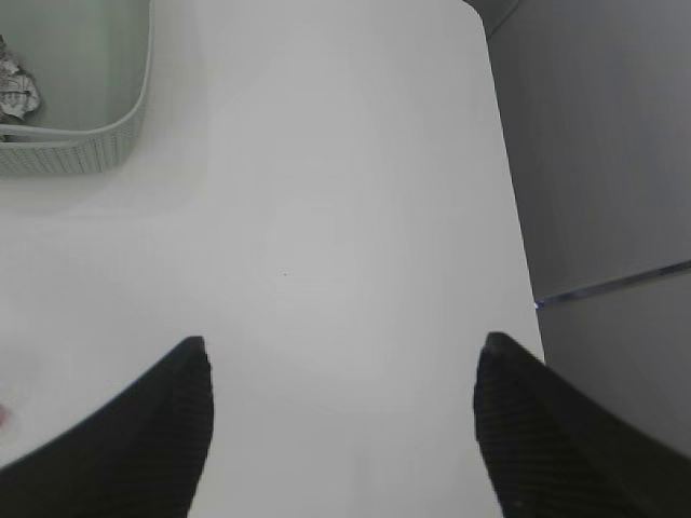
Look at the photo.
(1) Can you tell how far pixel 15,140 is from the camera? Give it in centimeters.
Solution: 33.6 cm.
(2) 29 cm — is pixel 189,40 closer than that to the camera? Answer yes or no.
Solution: No.
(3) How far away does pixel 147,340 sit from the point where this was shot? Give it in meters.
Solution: 0.368 m.
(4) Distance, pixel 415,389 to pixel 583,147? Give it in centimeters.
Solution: 34.3 cm.
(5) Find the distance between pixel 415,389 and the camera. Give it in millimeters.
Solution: 422 mm.
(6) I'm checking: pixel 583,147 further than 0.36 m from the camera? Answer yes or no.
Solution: Yes.
